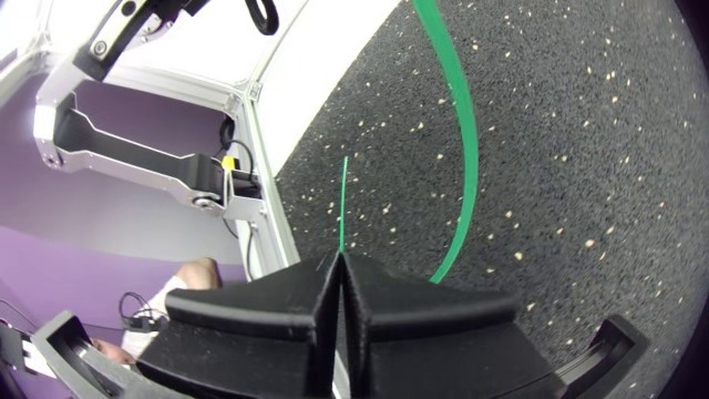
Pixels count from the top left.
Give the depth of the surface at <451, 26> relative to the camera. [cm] 21.5
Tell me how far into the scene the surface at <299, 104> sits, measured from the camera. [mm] 449
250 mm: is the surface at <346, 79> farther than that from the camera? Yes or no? Yes.
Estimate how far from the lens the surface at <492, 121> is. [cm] 17.9
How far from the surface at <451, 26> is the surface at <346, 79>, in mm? 167
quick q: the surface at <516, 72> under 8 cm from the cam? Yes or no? No.
